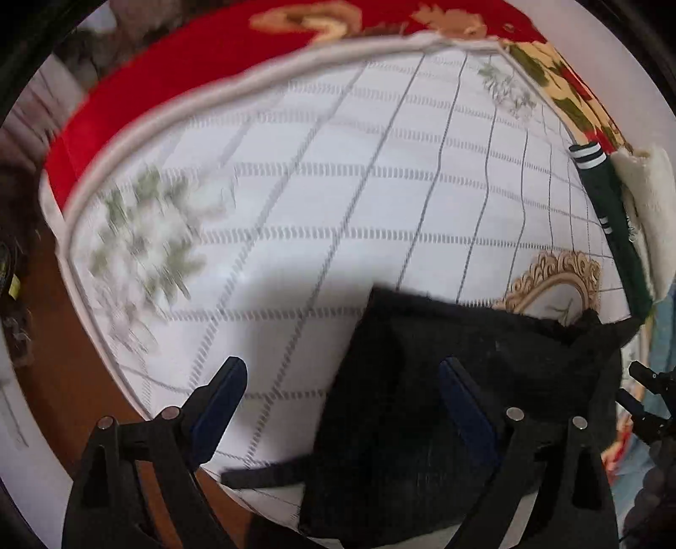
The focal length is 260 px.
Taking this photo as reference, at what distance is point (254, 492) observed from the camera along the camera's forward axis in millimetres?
153

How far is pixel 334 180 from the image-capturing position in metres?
0.183

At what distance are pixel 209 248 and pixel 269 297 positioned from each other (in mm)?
57

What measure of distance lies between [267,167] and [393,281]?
0.128m

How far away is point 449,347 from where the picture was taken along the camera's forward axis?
6.24 inches

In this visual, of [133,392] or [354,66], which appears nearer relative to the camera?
[133,392]

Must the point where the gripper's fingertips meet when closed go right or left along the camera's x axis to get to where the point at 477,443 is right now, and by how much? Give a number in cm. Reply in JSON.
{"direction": "right", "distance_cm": 4.6}

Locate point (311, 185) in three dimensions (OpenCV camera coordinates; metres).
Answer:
(-0.017, -0.075, 0.180)

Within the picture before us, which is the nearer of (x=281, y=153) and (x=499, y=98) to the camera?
(x=281, y=153)

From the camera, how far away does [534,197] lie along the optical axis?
214mm

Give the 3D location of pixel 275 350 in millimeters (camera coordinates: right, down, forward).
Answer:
(-40, 44, 166)

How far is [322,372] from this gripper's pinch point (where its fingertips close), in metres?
0.046

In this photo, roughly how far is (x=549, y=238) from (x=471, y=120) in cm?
16.0

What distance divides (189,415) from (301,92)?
0.256m

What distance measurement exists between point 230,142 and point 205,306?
134 mm

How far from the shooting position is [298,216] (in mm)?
176

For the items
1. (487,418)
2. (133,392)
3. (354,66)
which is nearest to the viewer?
(487,418)

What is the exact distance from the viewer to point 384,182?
0.188 metres

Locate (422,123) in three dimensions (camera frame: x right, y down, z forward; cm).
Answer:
(8.5, -15.7, 20.3)

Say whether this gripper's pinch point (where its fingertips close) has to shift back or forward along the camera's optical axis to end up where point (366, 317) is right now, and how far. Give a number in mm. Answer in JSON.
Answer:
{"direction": "forward", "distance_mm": 47}

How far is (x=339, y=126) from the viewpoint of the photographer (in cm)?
19.0

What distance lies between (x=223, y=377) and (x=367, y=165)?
179mm

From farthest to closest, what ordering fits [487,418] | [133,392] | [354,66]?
[354,66] > [133,392] > [487,418]

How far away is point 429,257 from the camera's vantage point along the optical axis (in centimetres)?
18.7

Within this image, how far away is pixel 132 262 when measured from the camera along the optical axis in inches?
6.25

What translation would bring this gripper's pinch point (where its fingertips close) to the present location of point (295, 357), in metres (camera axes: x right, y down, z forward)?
(-0.026, 0.013, 0.037)

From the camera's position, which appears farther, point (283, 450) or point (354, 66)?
point (354, 66)
